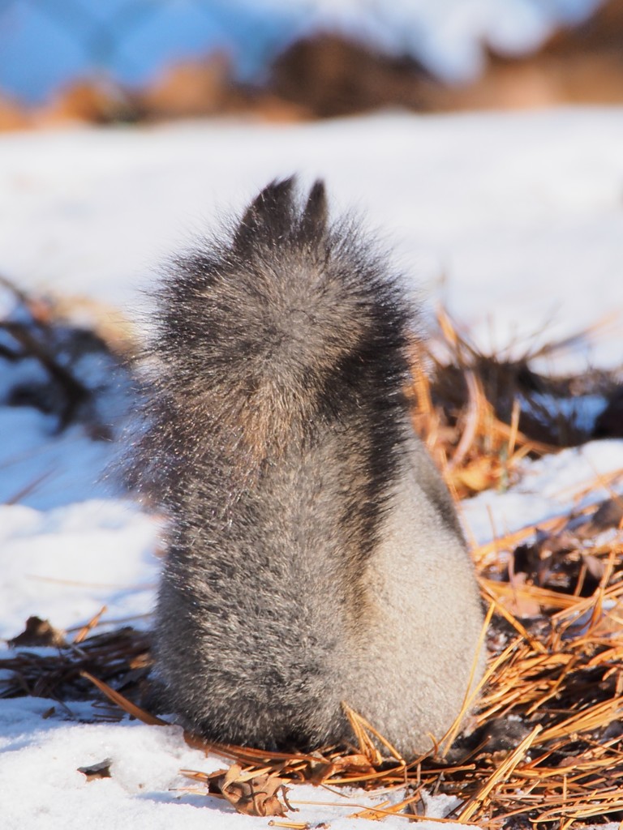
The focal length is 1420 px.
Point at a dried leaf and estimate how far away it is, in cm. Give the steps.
Position in the image: (254, 792)
Edge pixels: (220, 780), (285, 803)
Span in pixels = sqrt((285 - 220)^2 + (803 - 780)^2) = 69 px
Real span: about 2.3 cm
Depth = focal length * real span / span in pixels = 1420 * 2.3 / 69 = 47.3 cm
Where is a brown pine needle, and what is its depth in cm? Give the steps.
Position in the image: (125, 702)
Edge pixels: (80, 672), (169, 725)
Span in pixels = sqrt((169 - 80)^2 + (725 - 672)^2) = 104 px
Real span: about 3.9 cm
Depth = focal length * real span / span in pixels = 1420 * 3.9 / 104 = 53.2 cm
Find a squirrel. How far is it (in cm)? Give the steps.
Position in the image: (299, 493)
Edge pixels: (257, 198), (337, 742)
Span in pixels = sqrt((337 - 257)^2 + (742 - 198)^2) = 550 px
Real span: about 17.9 cm
Depth = focal length * real span / span in pixels = 1420 * 17.9 / 550 = 46.2 cm
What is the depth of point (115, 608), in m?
0.625
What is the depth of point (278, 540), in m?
0.458
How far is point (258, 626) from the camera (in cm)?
46.5
